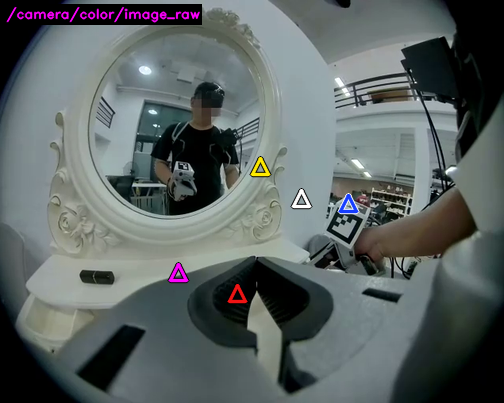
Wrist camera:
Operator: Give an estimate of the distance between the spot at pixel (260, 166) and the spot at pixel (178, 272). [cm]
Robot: 32.4 centimetres
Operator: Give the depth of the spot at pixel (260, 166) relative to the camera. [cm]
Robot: 32.1 centimetres
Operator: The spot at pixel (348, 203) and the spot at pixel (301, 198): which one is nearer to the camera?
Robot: The spot at pixel (348, 203)
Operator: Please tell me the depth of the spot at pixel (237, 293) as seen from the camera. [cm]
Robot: 6.1 centimetres
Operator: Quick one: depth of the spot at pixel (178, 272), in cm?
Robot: 21.4 centimetres
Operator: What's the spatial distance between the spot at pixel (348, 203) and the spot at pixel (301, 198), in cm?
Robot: 32.5 centimetres
